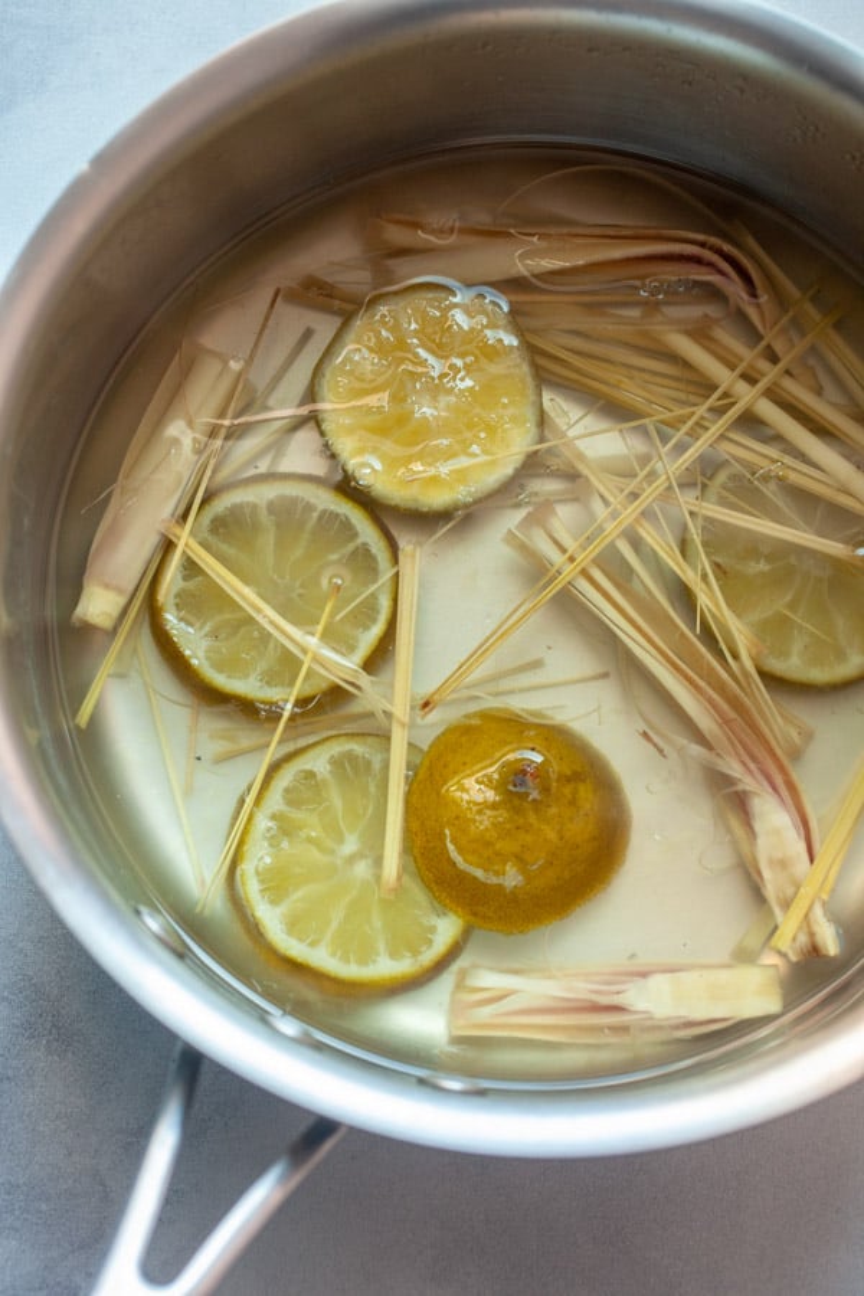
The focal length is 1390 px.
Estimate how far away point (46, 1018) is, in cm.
29.5
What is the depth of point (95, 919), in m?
0.245
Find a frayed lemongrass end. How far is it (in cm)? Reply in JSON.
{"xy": [614, 1001], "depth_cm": 28.9}
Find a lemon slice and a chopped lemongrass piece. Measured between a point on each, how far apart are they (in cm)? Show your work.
Lemon slice: at (336, 870), depth ≈ 29.6 cm
Chopped lemongrass piece: at (719, 725), depth ≈ 29.8 cm
Difference across the image ≈ 8.7 cm
Depth difference = 29.8 − 29.6 = 0.2 cm
Distance = √(difference across the image² + depth difference²) = √(8.7² + 0.2²) = 8.7 cm
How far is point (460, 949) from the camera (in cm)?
29.6
